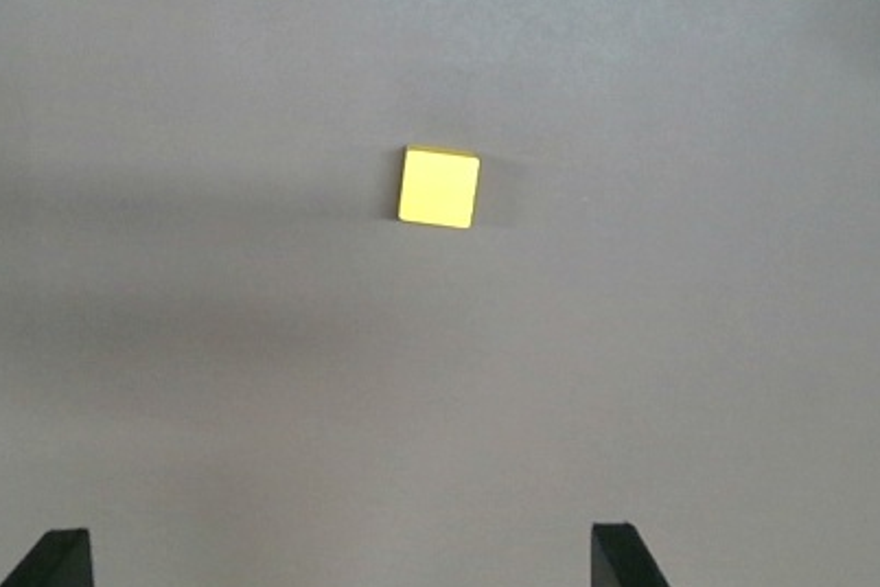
To grasp the small bright yellow cube, what opening width is needed? A rough figure will do. Tell me briefly. Close to 5 cm.
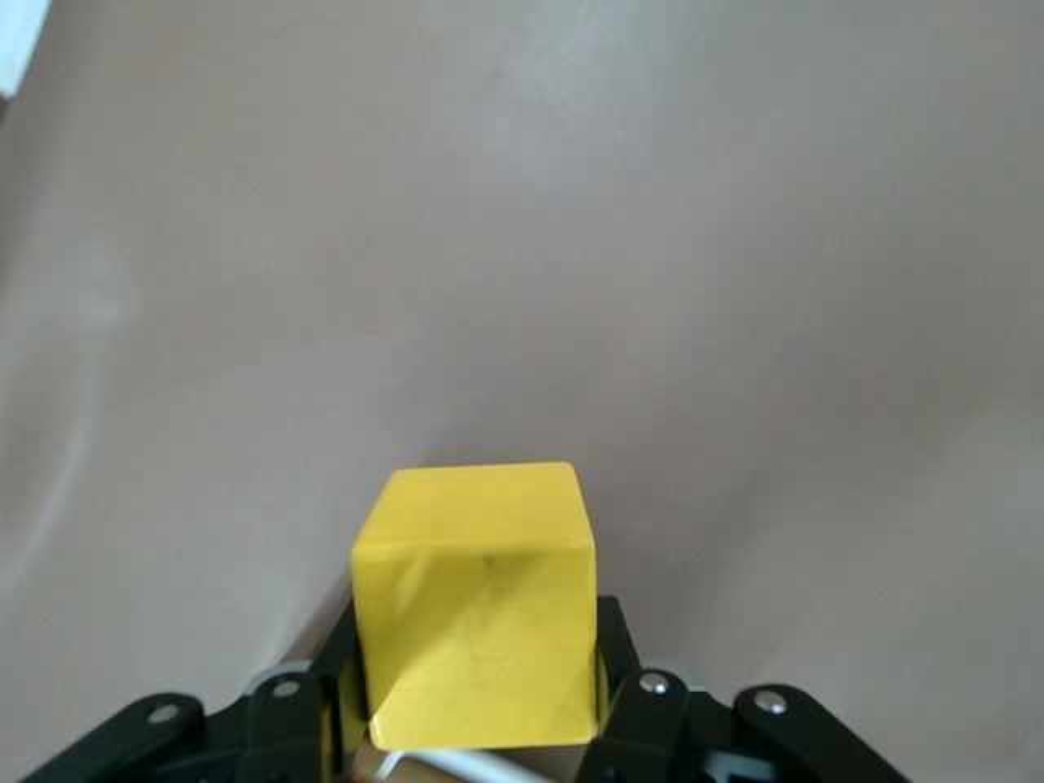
To grasp the yellow block, what opening width is needed? A rough figure will do. Tell me briefly. Close to 5 cm.
